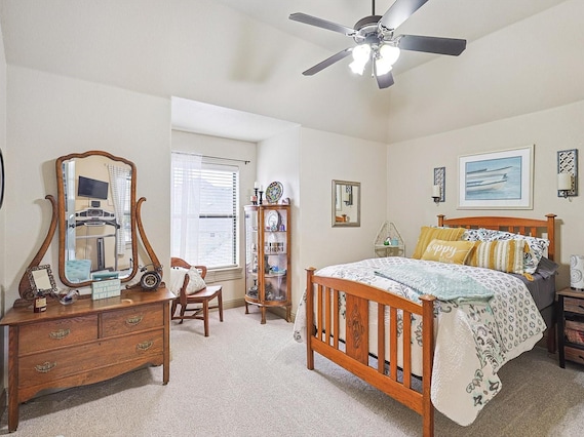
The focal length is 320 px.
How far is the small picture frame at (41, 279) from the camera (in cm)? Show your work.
Opposite edges: (44, 264), (44, 295)
Actual size ≈ 22.5 cm
Size in pixels = 295 - 264 = 31 px
Depth = focal length * actual size / size in pixels = 320 * 22.5 / 31 = 232.3 cm
